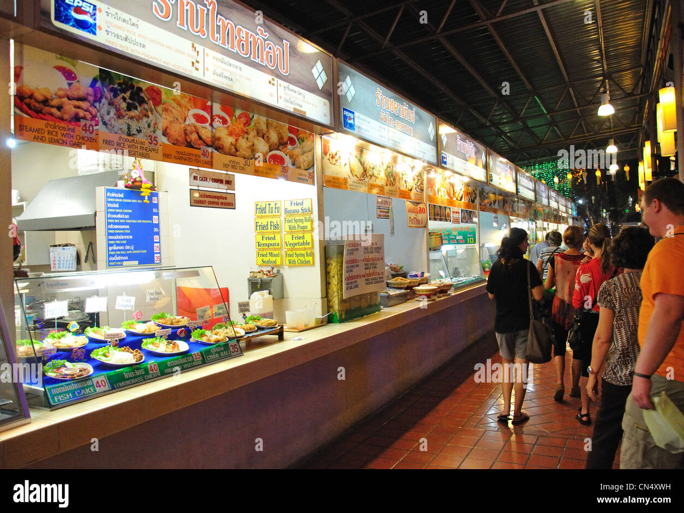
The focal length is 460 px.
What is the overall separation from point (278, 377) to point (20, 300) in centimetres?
190

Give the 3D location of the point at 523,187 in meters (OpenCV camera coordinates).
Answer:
(4.82, -1.84, 12.36)

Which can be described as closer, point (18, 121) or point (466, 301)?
point (18, 121)

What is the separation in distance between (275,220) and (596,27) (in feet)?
28.8

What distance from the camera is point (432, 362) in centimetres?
651

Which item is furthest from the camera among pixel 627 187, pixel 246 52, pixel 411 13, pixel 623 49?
pixel 627 187

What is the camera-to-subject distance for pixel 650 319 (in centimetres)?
204

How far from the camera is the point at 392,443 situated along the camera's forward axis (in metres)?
4.20

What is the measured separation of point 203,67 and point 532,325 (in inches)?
141

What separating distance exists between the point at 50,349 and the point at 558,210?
2073 centimetres

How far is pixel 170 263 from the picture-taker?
20.6 feet

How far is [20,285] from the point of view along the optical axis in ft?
8.02

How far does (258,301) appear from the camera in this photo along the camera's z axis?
4331 mm

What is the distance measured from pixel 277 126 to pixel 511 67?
959 centimetres

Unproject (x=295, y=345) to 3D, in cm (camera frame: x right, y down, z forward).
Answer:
(-36, 68, 357)

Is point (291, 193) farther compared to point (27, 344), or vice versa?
point (291, 193)

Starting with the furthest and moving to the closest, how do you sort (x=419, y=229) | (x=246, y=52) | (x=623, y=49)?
(x=623, y=49)
(x=419, y=229)
(x=246, y=52)

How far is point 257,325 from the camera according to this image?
12.5ft

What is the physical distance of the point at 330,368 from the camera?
4295 millimetres

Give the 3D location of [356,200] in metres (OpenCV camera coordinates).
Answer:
(0.24, -0.94, 7.74)

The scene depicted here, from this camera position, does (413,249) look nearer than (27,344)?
No

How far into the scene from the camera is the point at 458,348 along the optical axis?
7.53m

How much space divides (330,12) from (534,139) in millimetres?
13361
